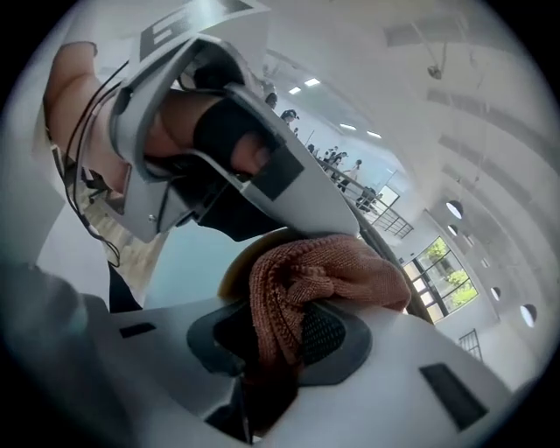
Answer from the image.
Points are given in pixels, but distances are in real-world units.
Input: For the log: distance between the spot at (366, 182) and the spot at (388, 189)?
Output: 96.7 cm.
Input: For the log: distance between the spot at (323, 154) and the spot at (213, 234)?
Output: 662.4 cm.
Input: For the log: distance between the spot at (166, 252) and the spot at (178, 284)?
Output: 13.6 cm.
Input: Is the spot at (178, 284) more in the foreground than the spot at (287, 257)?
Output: No.
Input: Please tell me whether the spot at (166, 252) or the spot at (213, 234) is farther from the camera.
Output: The spot at (213, 234).
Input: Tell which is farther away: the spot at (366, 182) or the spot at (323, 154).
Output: The spot at (323, 154).
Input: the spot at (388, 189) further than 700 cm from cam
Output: No.
